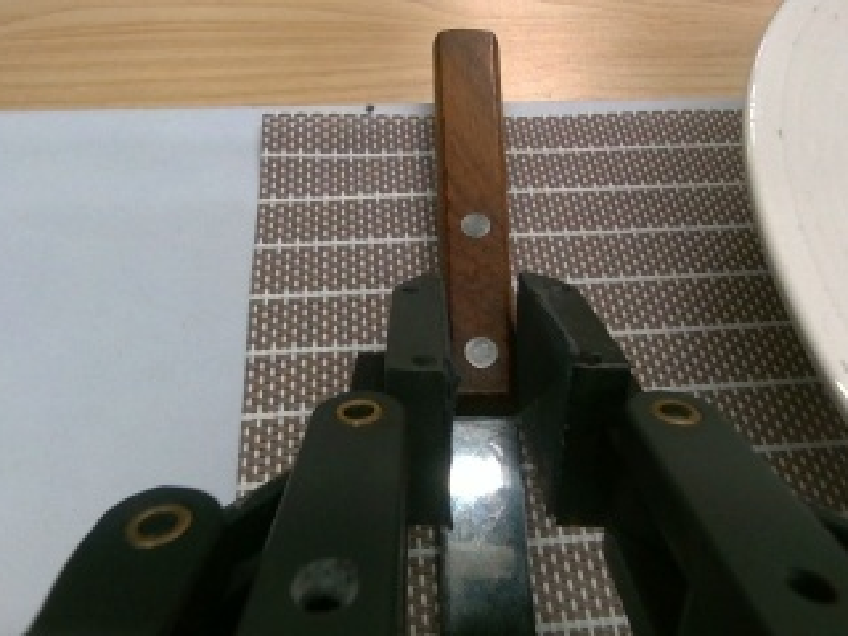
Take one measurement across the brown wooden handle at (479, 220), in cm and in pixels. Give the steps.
Real size: about 1.2 cm
Opposite edges: (437, 223), (506, 219)
Size in pixels = sqrt((506 - 437)^2 + (223 - 219)^2) = 69 px
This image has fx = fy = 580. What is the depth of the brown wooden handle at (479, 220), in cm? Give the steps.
Distance from the camera = focal length * real size / size in pixels = 580 * 1.2 / 69 = 10.1 cm
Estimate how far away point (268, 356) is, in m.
0.113
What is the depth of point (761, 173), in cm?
9.2
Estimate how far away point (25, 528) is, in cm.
9.6
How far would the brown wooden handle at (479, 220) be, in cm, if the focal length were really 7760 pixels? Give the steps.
Distance from the camera = focal length * real size / size in pixels = 7760 * 1.2 / 69 = 135.0 cm
